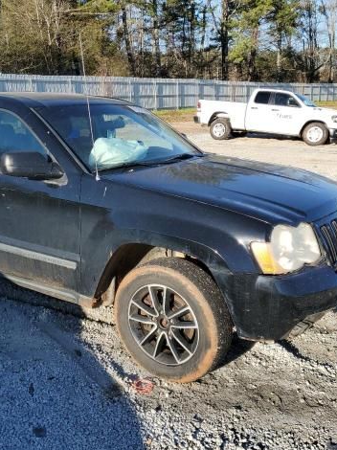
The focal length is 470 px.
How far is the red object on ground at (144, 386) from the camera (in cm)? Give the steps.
Opposite edges: (131, 385), (154, 385)
Actual size ≈ 15.0 cm
Size in the image = 154 - 131 = 23 px
Depth = focal length × actual size / size in the image = 470 × 15.0 / 23 = 306.5 cm
